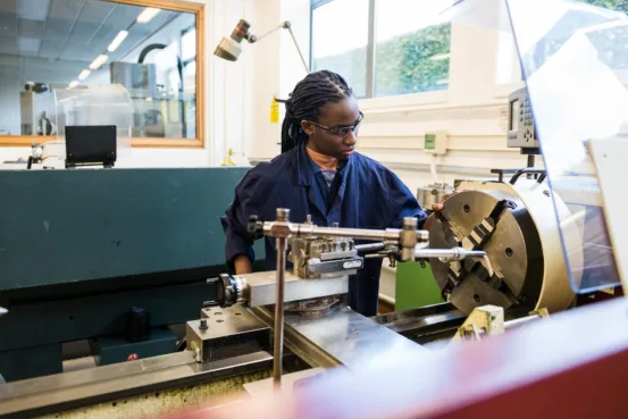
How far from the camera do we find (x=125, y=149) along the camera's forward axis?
3.46 m

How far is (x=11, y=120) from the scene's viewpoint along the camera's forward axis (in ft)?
10.7

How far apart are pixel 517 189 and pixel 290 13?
323cm

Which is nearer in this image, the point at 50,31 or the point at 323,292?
the point at 323,292

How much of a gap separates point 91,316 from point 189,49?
259 centimetres

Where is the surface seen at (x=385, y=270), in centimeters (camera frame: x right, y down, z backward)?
(45, 38, -300)

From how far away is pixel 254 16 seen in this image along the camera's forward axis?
3.97 meters

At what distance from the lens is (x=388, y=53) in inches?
128

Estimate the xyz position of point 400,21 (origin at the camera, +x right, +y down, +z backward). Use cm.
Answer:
(57, -125, -314)

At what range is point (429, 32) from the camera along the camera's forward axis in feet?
9.46

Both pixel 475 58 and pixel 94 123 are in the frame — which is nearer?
pixel 475 58

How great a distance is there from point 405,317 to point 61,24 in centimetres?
377

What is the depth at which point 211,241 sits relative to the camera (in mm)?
2133

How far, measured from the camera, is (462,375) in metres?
0.35

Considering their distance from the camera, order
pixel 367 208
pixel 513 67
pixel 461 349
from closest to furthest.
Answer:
pixel 461 349 < pixel 367 208 < pixel 513 67

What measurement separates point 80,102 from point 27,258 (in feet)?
6.93

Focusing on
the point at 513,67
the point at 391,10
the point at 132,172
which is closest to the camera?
the point at 132,172

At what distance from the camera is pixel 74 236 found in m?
1.83

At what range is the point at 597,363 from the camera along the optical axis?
396 mm

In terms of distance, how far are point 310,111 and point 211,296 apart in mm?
1229

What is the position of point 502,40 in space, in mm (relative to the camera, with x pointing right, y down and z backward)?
(871, -783, -2200)

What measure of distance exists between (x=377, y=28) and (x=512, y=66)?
1313 millimetres
